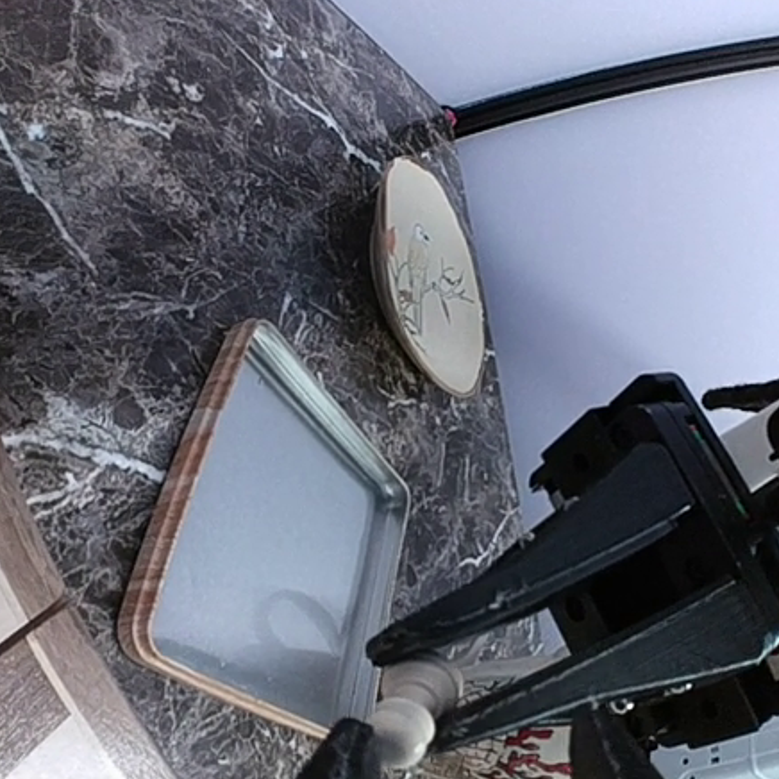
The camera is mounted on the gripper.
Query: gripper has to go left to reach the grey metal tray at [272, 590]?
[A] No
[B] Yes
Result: [B]
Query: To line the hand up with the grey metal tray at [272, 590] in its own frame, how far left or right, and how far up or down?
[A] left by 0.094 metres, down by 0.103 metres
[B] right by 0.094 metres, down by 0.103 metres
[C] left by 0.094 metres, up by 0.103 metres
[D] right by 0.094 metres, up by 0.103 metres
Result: [A]
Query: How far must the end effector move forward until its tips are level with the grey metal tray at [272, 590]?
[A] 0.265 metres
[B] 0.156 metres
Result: [B]
